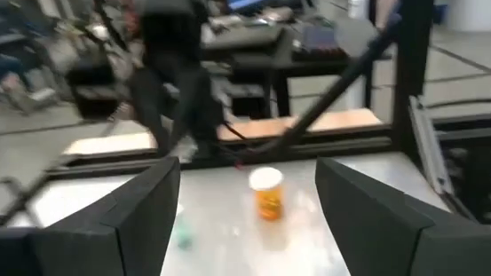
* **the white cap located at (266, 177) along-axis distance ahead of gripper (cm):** 25.9
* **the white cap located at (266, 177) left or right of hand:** right
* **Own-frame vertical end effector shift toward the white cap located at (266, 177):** down
